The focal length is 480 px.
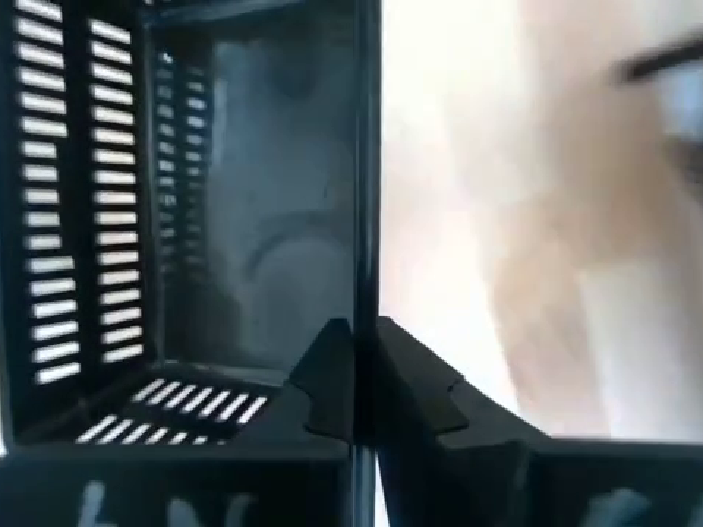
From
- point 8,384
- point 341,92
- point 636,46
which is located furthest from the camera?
point 636,46

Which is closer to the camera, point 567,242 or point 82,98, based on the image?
point 82,98

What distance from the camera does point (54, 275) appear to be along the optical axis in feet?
0.434

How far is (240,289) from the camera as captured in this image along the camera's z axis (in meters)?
0.165

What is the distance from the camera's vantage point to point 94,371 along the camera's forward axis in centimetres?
14.6

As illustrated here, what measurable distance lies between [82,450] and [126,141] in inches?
5.81

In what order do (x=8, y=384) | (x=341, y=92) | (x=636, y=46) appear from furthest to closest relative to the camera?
1. (x=636, y=46)
2. (x=341, y=92)
3. (x=8, y=384)

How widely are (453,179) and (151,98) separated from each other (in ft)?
0.507

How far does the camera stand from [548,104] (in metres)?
0.247

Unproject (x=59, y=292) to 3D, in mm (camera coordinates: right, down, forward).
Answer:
(-88, 9, 134)

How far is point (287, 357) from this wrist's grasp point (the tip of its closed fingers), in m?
0.060

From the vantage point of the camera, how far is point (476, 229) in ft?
0.847

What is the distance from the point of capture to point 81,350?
0.464ft

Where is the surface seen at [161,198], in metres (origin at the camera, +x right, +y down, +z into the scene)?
(-0.069, -0.024, 0.165)

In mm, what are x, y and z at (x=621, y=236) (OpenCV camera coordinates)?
(139, -14, 259)

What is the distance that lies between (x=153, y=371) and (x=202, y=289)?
0.116ft

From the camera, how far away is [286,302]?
6.37 inches

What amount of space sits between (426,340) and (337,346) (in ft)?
0.620

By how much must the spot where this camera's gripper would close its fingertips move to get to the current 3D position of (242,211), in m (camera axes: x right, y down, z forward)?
(-0.037, -0.036, 0.052)

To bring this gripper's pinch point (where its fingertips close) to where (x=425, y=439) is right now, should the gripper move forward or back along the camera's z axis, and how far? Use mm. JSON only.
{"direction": "back", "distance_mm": 48}

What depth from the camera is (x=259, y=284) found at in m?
0.163

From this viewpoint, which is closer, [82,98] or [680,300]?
[82,98]

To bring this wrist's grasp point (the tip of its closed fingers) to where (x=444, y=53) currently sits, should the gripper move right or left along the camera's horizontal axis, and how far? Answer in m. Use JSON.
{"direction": "right", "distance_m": 0.047}

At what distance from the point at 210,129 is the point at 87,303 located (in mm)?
71

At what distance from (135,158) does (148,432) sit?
9.2cm

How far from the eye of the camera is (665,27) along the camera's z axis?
24.1 centimetres

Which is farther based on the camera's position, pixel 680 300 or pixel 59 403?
pixel 680 300
